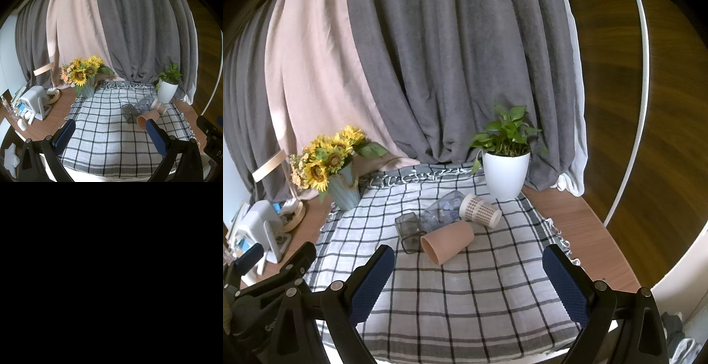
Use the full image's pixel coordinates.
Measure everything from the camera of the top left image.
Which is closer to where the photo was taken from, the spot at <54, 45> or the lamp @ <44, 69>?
The lamp @ <44, 69>
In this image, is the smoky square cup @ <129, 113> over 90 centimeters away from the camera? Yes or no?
No
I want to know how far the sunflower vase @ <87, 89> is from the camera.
Approx. 54.0 centimeters
